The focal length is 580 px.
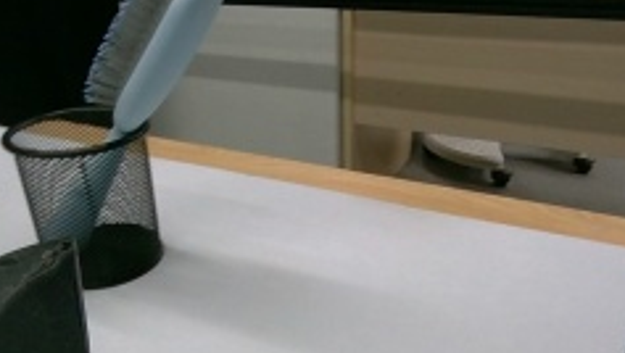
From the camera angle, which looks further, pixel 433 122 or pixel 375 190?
pixel 433 122

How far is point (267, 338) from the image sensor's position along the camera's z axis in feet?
1.041

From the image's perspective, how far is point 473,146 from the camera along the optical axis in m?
2.045

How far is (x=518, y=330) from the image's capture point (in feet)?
1.039

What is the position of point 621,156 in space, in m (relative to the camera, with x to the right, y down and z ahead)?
(0.724, -0.045, 1.358)

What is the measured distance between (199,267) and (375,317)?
0.130 metres

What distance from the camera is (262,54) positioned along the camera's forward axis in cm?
165.8

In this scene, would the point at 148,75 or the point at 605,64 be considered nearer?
the point at 148,75

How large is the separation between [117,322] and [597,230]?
1.242 feet

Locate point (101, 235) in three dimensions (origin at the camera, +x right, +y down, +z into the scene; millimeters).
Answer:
(-132, 38, 356)

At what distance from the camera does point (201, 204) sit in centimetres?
48.5

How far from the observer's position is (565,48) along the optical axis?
52.18 inches

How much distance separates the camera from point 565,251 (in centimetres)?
39.8

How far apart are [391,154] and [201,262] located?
1.636m

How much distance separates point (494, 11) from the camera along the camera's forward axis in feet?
3.473

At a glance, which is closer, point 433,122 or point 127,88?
point 127,88

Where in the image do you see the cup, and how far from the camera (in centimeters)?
(83, 209), 34.6 centimeters

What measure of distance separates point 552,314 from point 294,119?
4.583 feet
